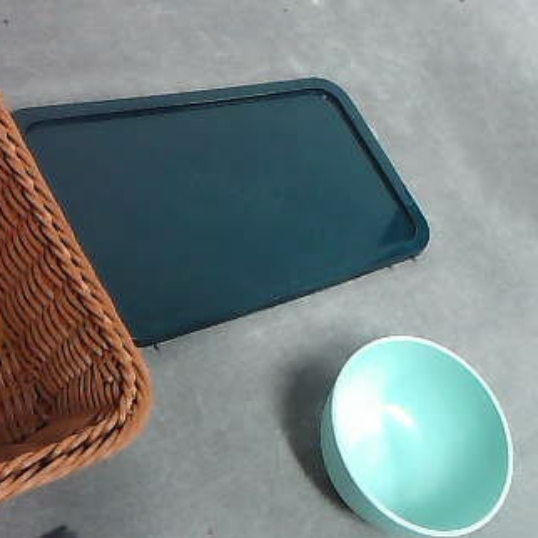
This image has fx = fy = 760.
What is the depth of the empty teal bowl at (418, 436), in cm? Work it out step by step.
Actual size ≈ 11.7 cm
Edges: (321, 423), (512, 448)
Apparent size = √((512 - 321)² + (448 - 423)²) = 193 px
Distance = focal length × actual size / apparent size = 760 × 11.7 / 193 = 46.1 cm
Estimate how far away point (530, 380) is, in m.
0.564
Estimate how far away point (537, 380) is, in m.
0.568
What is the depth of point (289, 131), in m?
0.555
